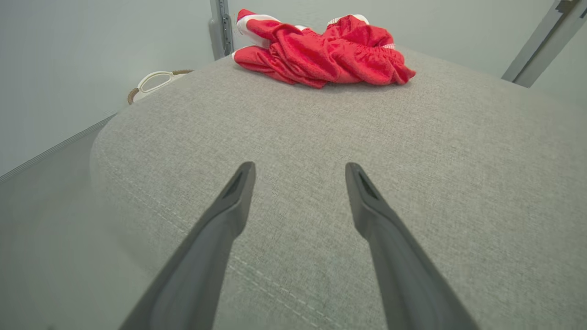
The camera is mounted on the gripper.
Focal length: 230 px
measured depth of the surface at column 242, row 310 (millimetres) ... 142
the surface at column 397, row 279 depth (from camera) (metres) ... 0.060
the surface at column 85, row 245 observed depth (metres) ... 0.383
